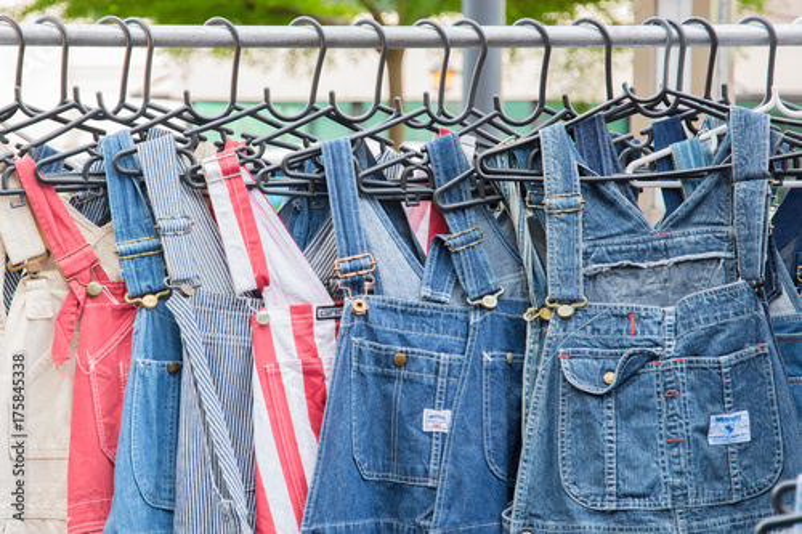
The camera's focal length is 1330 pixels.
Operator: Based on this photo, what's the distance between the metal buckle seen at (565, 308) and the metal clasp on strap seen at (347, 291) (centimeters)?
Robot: about 22 centimeters
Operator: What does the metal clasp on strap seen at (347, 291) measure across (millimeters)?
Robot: about 37 millimeters
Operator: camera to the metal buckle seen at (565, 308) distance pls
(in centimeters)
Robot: about 132 centimeters
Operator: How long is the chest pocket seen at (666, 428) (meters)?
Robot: about 0.22 meters
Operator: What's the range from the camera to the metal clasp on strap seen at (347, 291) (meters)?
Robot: about 1.34 meters
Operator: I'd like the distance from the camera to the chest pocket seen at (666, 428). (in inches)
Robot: about 51 inches
